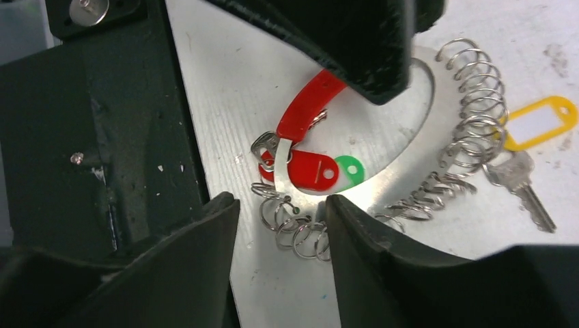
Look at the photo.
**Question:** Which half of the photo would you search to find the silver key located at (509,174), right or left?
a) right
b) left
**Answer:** a

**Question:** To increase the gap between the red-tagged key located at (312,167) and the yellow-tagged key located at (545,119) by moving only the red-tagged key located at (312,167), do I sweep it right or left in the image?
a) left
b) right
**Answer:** a

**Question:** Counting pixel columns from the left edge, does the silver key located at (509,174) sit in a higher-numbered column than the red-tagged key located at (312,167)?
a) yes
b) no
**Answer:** a

